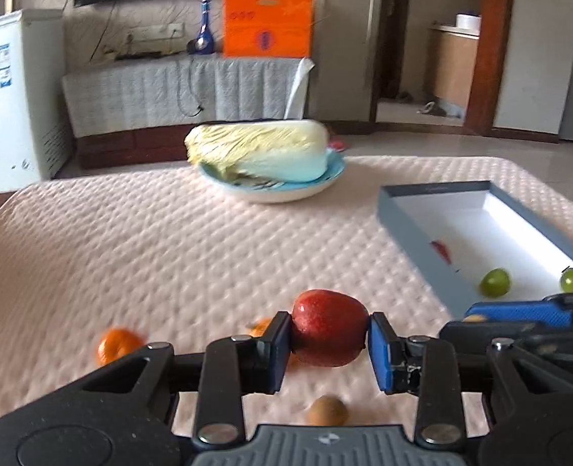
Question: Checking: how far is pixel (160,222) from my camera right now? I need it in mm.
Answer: about 437 mm

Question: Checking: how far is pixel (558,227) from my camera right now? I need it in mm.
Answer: about 437 mm

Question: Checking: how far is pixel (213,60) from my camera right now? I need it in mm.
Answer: about 1589 mm

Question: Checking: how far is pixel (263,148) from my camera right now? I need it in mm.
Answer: about 483 mm

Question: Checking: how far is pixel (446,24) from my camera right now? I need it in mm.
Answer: about 3029 mm

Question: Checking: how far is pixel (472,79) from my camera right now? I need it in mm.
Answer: about 2653 mm

